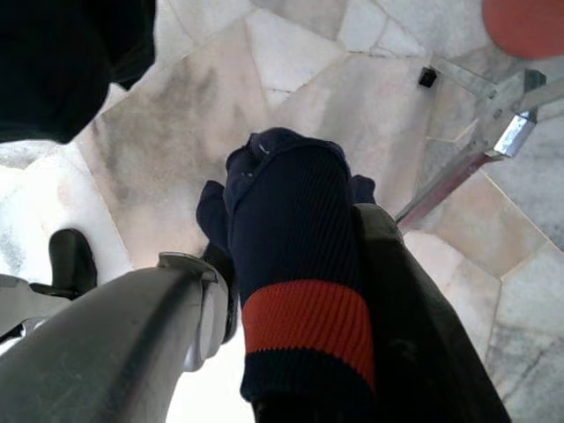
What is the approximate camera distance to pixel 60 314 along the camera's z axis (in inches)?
6.51

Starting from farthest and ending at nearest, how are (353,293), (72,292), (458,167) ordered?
(72,292) > (458,167) > (353,293)

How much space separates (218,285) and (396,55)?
1.788ft

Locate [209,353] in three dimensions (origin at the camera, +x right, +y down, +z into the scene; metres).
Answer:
(-0.068, 0.136, 0.330)

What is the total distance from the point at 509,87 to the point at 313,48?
1.240 ft

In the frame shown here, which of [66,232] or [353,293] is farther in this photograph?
[66,232]

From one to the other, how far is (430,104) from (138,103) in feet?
1.745

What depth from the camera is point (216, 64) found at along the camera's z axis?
0.647m

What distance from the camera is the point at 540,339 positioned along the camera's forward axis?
672 mm

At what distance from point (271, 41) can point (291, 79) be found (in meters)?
0.077

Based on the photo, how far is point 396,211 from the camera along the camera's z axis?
0.661 m

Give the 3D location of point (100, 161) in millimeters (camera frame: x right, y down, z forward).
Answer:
(-332, -83, 646)

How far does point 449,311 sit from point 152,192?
639 millimetres

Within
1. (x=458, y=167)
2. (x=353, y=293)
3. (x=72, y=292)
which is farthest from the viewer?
(x=72, y=292)

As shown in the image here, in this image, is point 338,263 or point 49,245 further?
point 49,245

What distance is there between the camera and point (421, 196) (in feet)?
1.509

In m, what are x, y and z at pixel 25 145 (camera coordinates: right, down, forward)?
(-0.467, -0.112, 0.643)

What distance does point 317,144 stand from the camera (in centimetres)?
10.4

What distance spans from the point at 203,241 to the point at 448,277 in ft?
1.517

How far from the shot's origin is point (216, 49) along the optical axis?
2.120 ft

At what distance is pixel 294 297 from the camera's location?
6.8cm

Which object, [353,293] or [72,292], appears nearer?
[353,293]

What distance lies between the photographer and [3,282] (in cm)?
39.6
